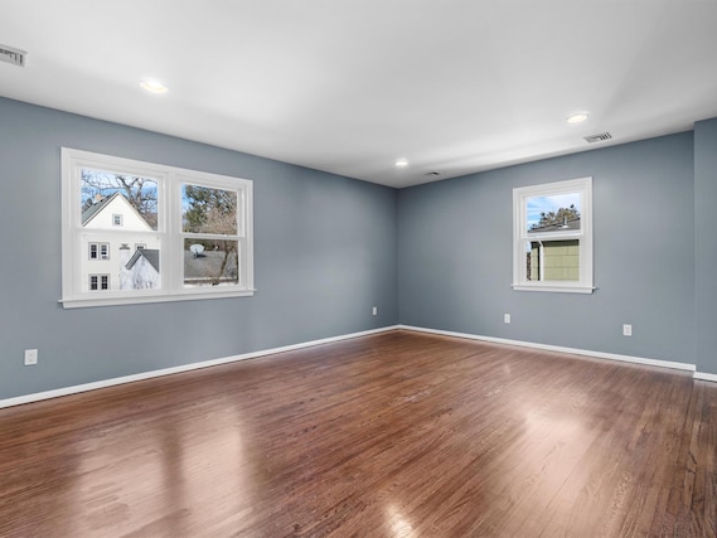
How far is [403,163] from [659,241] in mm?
3097

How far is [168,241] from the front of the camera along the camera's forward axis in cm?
400

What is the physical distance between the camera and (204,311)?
4256 millimetres

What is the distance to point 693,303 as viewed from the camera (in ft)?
12.9

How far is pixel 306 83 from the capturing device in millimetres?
2894

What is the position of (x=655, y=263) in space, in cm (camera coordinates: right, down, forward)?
(330, -6, 415)

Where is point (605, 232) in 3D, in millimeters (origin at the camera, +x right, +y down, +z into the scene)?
(2963, -437, 4480)

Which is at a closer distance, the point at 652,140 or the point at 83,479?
the point at 83,479

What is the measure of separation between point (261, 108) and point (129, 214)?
1751 mm

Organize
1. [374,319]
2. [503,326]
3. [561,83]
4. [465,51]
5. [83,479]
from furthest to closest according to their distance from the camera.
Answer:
[374,319] > [503,326] > [561,83] > [465,51] > [83,479]

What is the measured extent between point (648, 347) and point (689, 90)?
8.79 feet

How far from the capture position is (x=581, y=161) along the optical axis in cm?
467

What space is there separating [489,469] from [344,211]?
443cm

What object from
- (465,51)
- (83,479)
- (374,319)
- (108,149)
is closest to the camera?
(83,479)

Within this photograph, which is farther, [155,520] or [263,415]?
[263,415]

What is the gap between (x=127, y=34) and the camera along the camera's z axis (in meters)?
2.27

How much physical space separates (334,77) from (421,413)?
263 centimetres

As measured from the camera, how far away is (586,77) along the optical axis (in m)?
2.80

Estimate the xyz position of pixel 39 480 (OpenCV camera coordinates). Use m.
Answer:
(-1.70, 1.13, 2.00)

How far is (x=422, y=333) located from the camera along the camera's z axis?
629cm

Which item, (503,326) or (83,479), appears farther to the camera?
(503,326)

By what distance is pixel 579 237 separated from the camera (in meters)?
4.69

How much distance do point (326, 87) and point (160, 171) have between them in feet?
6.95
